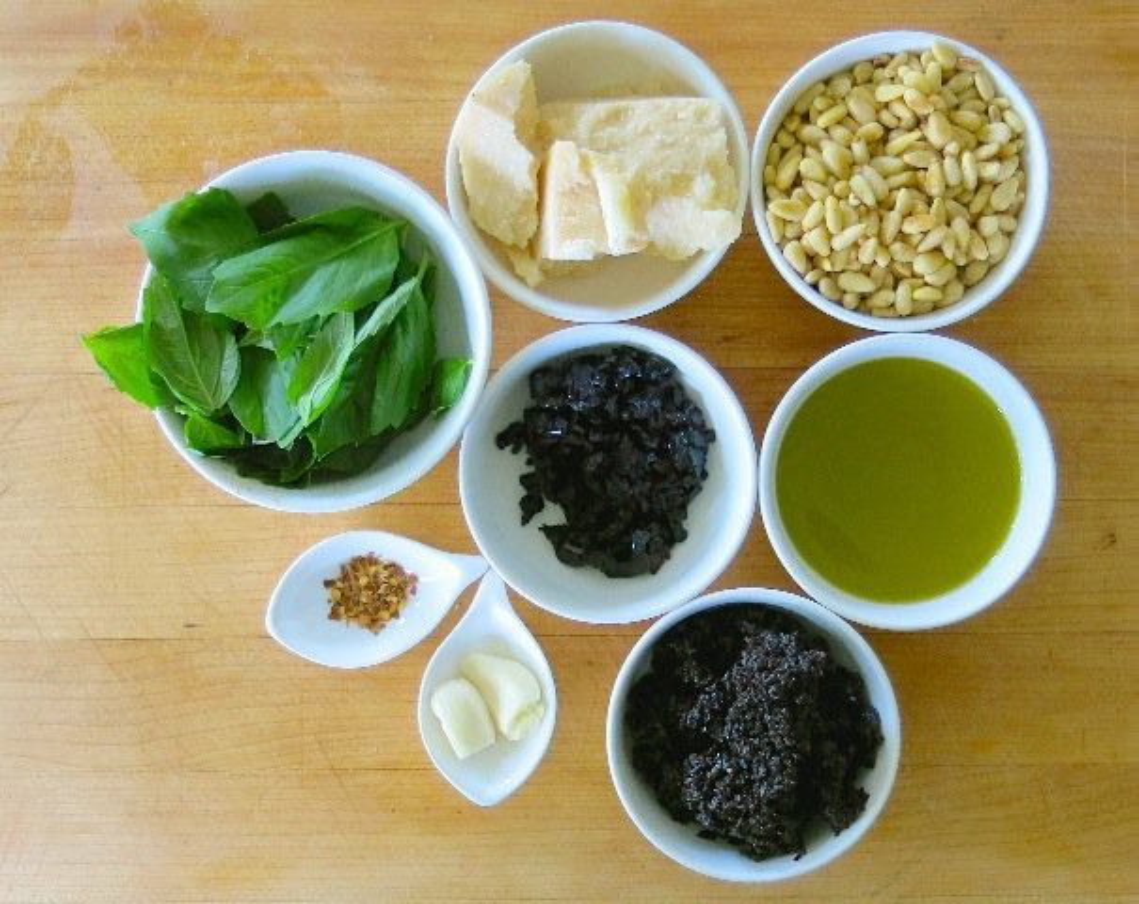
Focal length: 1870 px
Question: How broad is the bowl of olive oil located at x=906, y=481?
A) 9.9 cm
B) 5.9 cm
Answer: A

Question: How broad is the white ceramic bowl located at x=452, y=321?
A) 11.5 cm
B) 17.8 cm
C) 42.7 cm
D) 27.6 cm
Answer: A

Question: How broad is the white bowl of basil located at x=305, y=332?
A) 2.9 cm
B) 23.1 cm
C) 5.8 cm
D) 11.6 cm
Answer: D

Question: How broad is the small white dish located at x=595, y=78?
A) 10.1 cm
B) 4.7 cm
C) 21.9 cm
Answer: A

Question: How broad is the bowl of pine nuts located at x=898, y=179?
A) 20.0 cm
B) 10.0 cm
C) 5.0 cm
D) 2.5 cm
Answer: B

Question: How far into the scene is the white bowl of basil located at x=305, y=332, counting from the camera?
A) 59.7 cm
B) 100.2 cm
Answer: A

